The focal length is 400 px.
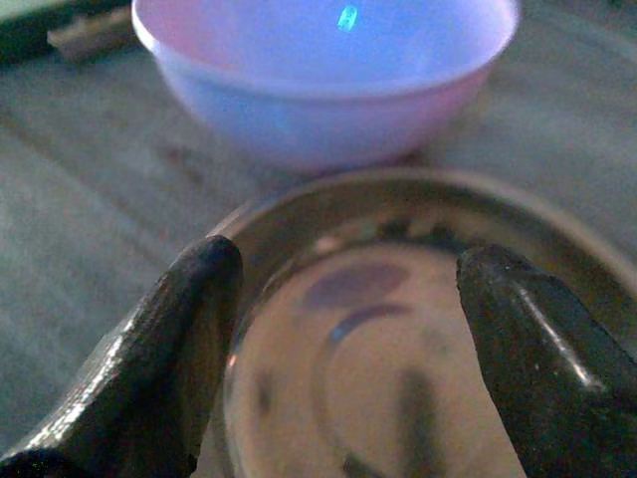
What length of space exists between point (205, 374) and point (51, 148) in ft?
0.636

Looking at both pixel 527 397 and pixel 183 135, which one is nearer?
pixel 527 397

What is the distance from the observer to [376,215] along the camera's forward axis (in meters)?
0.158

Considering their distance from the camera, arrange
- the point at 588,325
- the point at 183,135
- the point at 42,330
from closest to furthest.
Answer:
the point at 588,325 → the point at 42,330 → the point at 183,135

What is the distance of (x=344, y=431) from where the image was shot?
0.122 metres

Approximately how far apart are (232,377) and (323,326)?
35mm

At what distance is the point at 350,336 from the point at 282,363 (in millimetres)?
25

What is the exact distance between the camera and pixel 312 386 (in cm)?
13.0

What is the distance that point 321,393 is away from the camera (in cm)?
12.9

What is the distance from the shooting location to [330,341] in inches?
5.48

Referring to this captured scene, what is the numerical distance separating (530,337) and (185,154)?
0.186 meters

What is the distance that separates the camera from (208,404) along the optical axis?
3.07 inches

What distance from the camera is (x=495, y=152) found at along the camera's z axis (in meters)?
0.198

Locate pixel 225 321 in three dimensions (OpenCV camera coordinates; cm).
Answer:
(-2.0, 1.9, 8.8)

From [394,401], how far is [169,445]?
8.4cm

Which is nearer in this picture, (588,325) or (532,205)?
(588,325)

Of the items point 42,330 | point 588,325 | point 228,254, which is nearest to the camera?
point 588,325

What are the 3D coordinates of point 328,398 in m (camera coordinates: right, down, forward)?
(0.003, 0.052, 0.128)

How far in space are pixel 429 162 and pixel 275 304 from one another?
0.323 feet

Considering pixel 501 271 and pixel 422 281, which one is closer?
pixel 501 271

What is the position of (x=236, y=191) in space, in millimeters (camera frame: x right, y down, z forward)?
(-39, -20, 191)

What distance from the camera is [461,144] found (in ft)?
0.658

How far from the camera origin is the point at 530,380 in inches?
2.60
